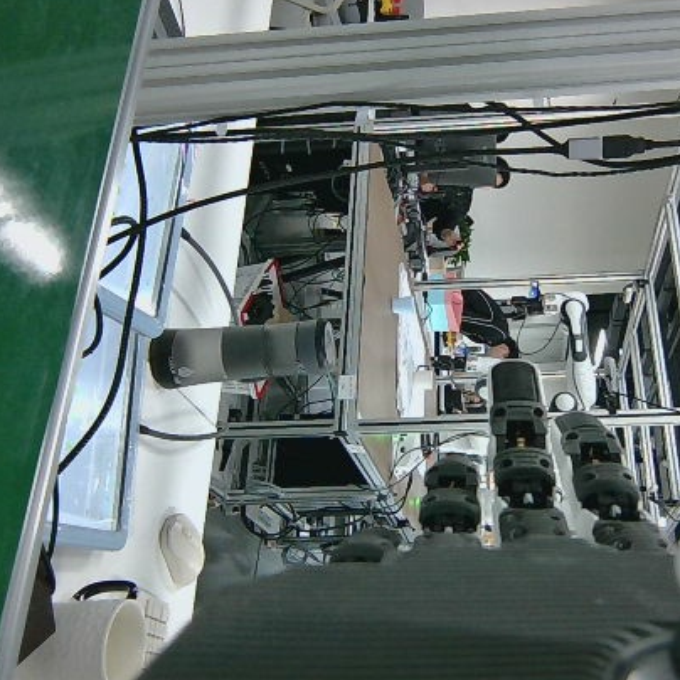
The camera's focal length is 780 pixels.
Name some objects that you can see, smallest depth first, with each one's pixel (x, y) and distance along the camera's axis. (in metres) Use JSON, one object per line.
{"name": "gray cylinder", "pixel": [177, 359], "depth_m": 1.000}
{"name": "white computer mouse", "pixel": [180, 542], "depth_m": 1.022}

